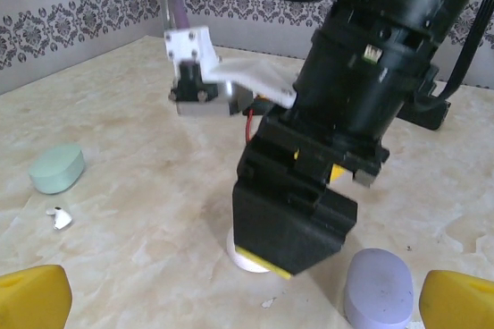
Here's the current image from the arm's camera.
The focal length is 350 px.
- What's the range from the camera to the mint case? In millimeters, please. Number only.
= 336
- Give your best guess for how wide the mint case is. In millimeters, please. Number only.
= 52
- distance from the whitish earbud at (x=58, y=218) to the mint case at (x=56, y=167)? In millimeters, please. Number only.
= 59
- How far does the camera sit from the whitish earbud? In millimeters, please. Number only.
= 301
